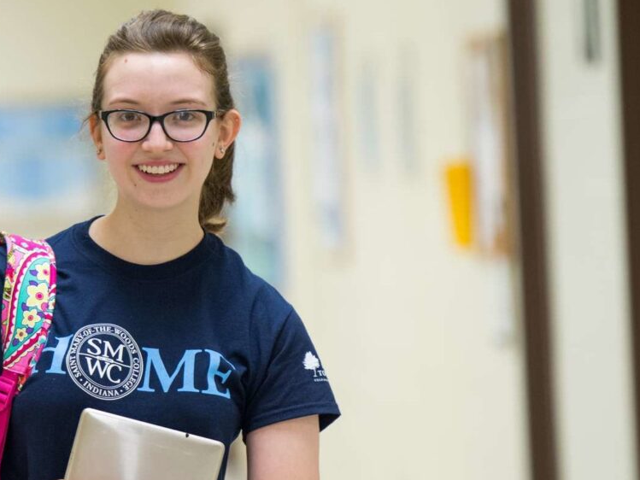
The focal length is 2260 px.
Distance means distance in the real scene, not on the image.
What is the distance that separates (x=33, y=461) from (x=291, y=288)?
10.0 meters

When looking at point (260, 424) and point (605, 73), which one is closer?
point (260, 424)

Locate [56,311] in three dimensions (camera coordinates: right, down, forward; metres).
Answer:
(-0.33, 0.09, 2.81)

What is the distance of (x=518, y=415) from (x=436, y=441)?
47.9 inches

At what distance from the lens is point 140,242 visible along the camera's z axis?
293 cm

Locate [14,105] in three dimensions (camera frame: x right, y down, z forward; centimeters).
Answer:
(-241, -106, 1779)

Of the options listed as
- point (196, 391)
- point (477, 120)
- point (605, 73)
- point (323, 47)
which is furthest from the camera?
point (323, 47)

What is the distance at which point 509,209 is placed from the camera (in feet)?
25.6

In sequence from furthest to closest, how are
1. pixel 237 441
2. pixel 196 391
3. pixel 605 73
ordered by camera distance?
1. pixel 237 441
2. pixel 605 73
3. pixel 196 391

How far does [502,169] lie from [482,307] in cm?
56

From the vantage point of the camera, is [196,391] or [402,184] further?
[402,184]

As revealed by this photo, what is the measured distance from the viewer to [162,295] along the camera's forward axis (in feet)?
9.45

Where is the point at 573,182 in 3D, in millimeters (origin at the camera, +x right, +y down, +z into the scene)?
(788, -179, 7035)

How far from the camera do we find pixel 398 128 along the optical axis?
30.7 feet

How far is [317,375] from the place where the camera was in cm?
295

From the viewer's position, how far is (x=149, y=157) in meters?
2.82

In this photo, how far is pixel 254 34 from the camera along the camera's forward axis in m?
13.5

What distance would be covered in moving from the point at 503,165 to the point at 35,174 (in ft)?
35.2

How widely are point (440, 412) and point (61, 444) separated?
20.0 ft

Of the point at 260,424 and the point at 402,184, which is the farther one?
the point at 402,184

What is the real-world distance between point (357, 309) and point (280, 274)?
8.40 feet

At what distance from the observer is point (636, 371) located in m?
6.29

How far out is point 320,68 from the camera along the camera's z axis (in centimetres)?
1139
